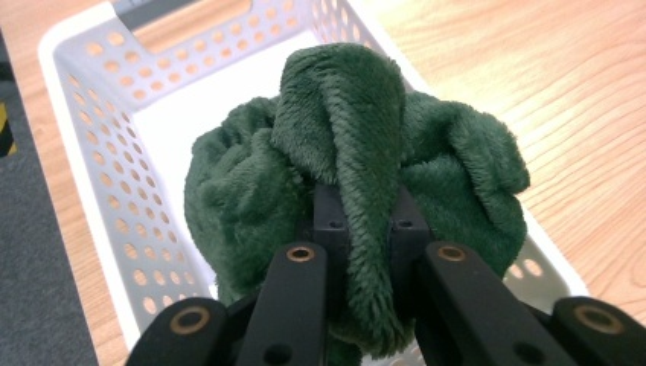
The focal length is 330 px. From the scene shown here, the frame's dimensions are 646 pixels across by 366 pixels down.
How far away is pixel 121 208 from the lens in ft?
0.560

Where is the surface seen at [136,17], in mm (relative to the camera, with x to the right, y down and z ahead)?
(-112, -99, 196)

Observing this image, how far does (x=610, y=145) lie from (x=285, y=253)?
0.261 meters

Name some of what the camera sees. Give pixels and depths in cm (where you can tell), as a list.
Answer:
- cloth (358, 115)
- basket wall (115, 153): 19.5 cm

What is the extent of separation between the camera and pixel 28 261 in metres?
0.832

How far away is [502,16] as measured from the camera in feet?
0.871

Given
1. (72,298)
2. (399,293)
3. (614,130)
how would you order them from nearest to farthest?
(399,293) → (614,130) → (72,298)

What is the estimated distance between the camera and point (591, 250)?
0.207m

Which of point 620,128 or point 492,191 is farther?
point 620,128

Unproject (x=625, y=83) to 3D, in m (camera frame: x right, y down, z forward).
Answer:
(0.222, -0.074, 0.241)

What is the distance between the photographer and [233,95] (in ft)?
0.827

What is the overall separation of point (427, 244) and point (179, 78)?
0.233 meters

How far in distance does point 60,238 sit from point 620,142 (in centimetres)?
109.0

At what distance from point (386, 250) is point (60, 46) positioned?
21.6cm

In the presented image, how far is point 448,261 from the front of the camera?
0.230 ft

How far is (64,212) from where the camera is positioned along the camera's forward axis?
23.2 cm

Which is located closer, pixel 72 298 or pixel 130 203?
pixel 130 203

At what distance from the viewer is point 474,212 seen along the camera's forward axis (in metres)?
0.101
